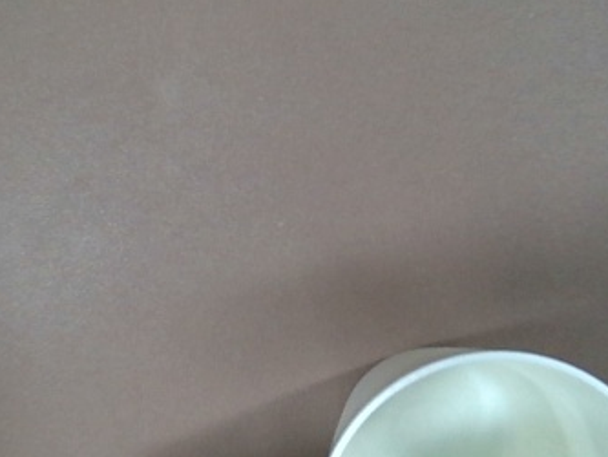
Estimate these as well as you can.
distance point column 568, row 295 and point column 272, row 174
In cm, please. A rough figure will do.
About 10 centimeters
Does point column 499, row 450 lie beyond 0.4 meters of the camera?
No
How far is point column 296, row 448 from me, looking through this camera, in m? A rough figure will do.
About 0.23 meters
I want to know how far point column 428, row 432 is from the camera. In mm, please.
About 227 millimeters
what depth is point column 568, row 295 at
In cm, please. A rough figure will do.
About 23 centimeters
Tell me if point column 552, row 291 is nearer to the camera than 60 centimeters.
Yes
